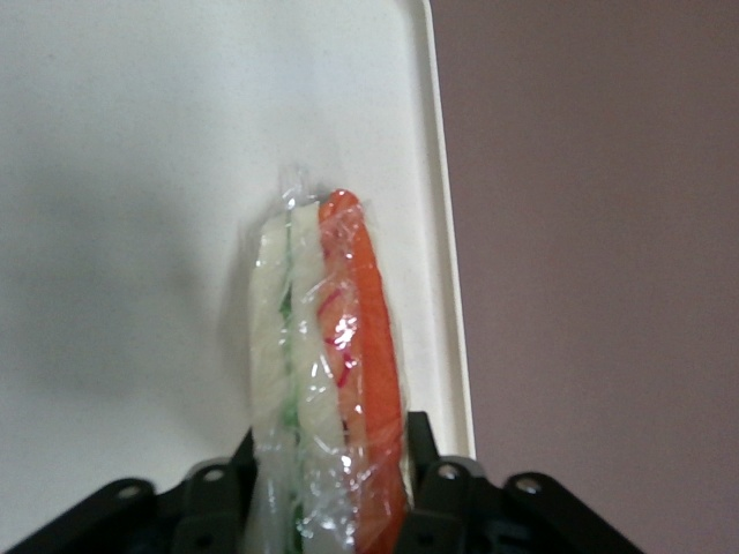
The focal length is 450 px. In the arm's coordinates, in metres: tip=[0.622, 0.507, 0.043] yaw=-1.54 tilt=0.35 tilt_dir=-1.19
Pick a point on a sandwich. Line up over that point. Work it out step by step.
Sandwich: at (329, 381)
Spot straight below the gripper: (346, 430)
Error right in the picture ≈ -0.009 m
Error up in the picture ≈ 0.022 m
Picture right, in the arm's axes = (cos(yaw), sin(yaw)) = (cos(-1.54), sin(-1.54)) = (0.031, -1.000)
Picture up, in the arm's axes = (-sin(yaw), cos(yaw)) = (1.000, 0.031)
Move = error right × picture right + error up × picture up = -0.009 × (0.031, -1.000) + 0.022 × (1.000, 0.031) = (0.022, 0.010) m
Target = tip + move = (0.622, 0.507) + (0.022, 0.010) = (0.644, 0.517) m
Length of the move = √(0.022² + 0.010²) = 0.024 m
Already lined up (within 0.02 m)? 0.024 ≥ 0.02, so no
